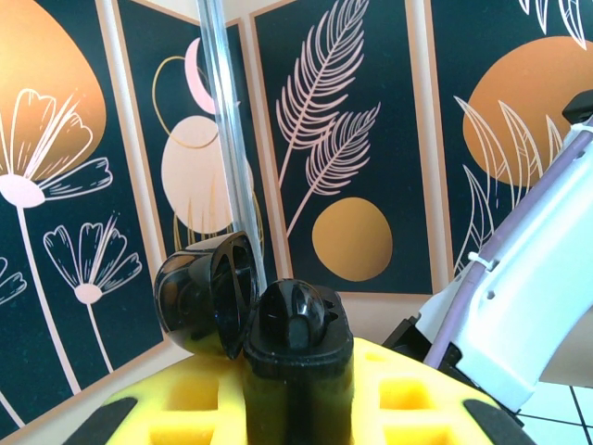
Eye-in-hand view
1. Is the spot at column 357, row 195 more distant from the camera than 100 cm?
No
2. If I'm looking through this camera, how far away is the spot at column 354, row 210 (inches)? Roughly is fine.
30 in
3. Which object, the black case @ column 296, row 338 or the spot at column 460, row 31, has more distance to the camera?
The spot at column 460, row 31
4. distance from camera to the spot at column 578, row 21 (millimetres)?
536 mm
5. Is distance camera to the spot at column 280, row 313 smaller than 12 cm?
Yes
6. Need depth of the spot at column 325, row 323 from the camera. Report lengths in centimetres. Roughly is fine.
7 cm
